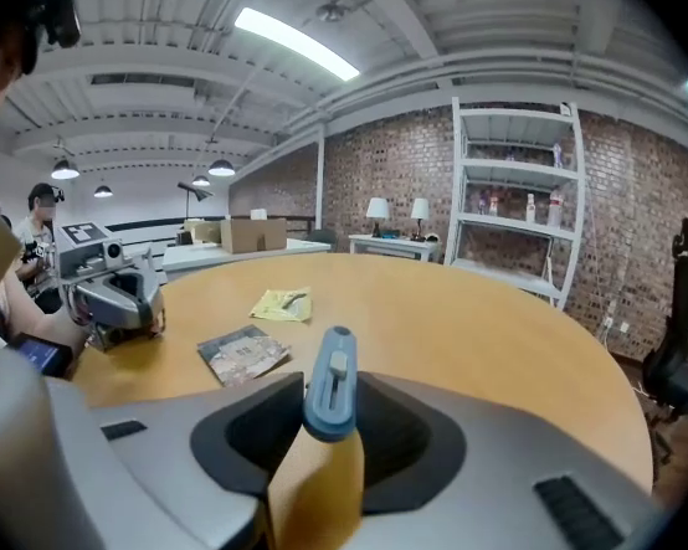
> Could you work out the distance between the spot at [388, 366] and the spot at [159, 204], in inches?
Approximately 245 inches.
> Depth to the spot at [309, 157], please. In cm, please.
Approximately 299 centimetres.
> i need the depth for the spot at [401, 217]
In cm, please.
Approximately 224 centimetres.
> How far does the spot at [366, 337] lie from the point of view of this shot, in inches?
Approximately 9 inches.
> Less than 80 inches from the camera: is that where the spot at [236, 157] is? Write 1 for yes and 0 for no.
0
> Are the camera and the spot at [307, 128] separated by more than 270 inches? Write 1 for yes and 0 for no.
0
